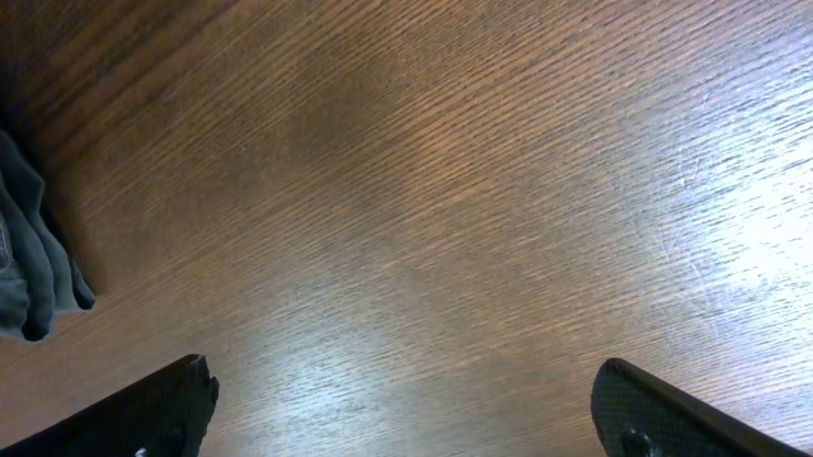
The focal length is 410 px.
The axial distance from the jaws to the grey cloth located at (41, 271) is 11.7 centimeters.
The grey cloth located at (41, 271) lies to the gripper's left.
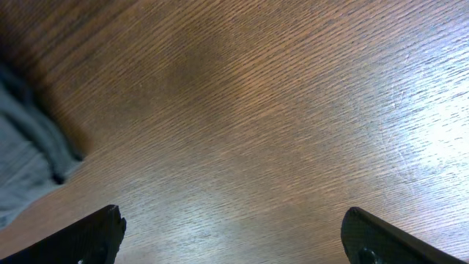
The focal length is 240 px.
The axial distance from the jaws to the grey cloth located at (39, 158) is 11.0 centimeters.
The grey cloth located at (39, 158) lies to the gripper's left.
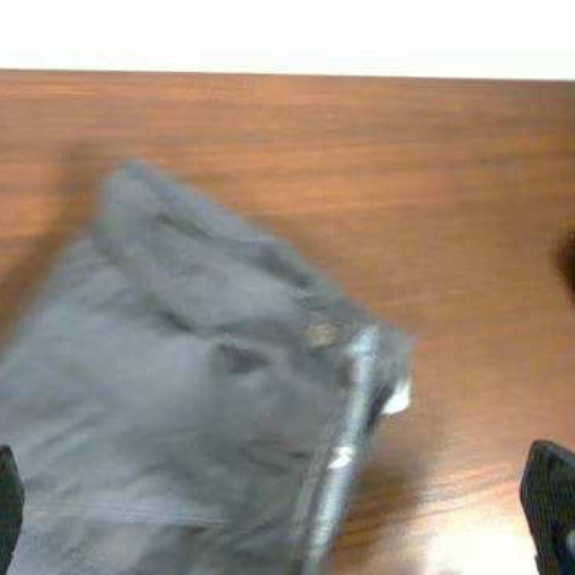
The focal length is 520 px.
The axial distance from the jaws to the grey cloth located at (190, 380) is 22.1 centimeters.
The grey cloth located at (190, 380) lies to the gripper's left.
